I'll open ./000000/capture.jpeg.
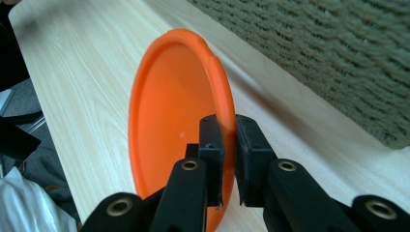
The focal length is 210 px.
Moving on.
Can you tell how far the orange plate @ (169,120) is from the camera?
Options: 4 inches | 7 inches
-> 7 inches
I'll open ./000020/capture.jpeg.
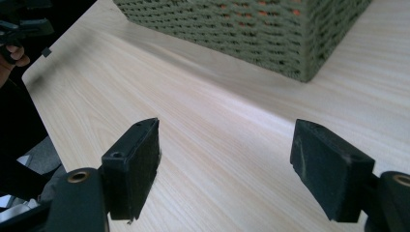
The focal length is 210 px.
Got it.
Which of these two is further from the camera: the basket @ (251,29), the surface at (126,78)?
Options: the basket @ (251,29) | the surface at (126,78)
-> the surface at (126,78)
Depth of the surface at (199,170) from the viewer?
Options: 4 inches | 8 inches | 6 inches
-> 8 inches
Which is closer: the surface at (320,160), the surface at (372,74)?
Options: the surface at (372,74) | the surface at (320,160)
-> the surface at (320,160)
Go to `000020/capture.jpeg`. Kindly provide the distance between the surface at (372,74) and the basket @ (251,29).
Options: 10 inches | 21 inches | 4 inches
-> 4 inches
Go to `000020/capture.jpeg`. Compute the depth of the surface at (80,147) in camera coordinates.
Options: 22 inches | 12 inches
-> 12 inches
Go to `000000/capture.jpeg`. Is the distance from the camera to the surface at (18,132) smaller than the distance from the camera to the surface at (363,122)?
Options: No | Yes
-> No
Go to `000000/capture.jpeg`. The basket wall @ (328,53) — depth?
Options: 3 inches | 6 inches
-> 6 inches
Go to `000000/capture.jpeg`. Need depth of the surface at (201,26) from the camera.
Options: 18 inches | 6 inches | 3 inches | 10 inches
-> 10 inches
